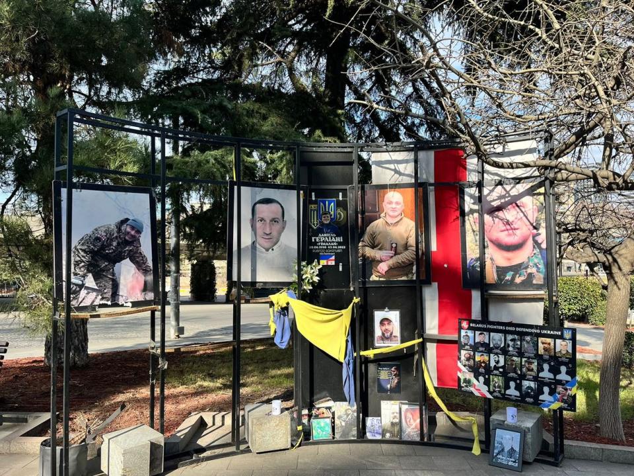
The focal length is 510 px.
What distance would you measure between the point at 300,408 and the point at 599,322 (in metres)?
18.8

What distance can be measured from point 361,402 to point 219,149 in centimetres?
680

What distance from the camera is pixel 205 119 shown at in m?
11.1

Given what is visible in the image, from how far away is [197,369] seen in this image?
42.7 feet

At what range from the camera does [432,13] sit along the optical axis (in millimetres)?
11586

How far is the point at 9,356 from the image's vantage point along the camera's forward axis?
47.6 ft

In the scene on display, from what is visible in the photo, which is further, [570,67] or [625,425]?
[625,425]

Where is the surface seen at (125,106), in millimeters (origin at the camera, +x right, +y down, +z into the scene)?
(-3995, -2744, 10539)

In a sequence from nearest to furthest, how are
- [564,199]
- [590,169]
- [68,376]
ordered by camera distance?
[68,376] → [590,169] → [564,199]

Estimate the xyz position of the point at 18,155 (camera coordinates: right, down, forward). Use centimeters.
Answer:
(-487, -134, 825)

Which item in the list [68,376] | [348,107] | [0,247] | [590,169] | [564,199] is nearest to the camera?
[68,376]

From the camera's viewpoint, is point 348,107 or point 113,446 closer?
point 113,446

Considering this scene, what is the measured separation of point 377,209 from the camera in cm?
775

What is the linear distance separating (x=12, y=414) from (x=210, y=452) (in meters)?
3.53

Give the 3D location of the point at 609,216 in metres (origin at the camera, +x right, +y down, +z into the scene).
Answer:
(5.10, -0.37, 8.83)

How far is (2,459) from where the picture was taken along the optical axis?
682 cm

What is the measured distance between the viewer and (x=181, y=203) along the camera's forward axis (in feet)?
38.2

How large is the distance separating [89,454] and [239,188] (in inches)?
153

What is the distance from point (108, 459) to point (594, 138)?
7772 millimetres

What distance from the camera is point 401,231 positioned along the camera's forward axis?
7676 millimetres

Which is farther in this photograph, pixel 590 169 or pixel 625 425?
pixel 625 425

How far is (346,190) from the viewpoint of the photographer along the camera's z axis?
7.93m

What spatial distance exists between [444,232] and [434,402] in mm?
4044
